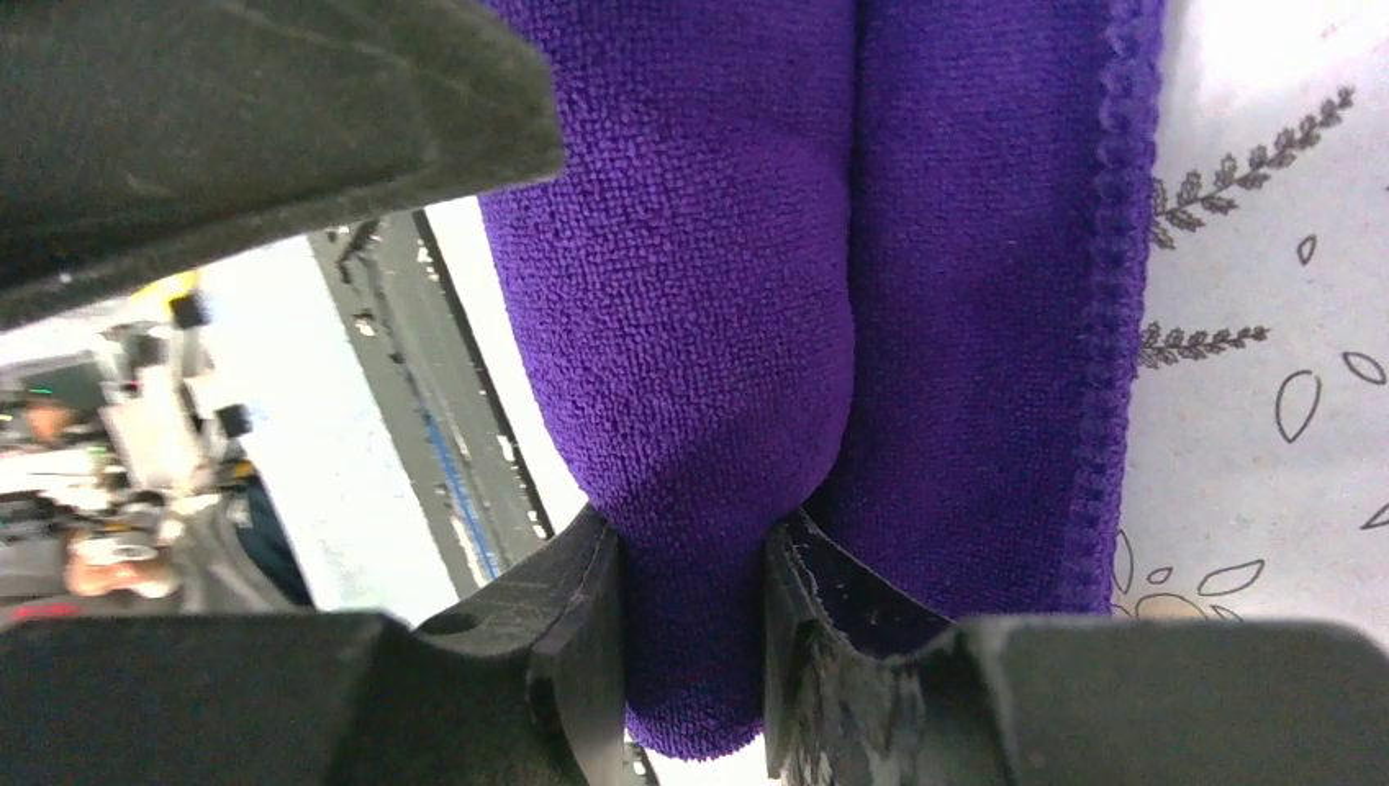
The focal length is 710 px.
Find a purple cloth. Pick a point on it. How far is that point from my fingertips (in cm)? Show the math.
Where the fingertips would meet: pixel (697, 484), depth ≈ 14.9 cm
Purple cloth: pixel (826, 252), depth ≈ 10.5 cm
Forward = object depth − fingertip depth = 10.5 − 14.9 = -4.4 cm
Right of the fingertips ≈ 1.9 cm
Down from the fingertips ≈ -3.9 cm
Distance = √(forward² + right² + down²) = √((-4.4)² + 1.9² + (-3.9)²) = 6.2 cm
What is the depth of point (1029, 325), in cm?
10.2
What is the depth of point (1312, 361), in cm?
8.9
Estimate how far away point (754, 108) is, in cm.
9.3
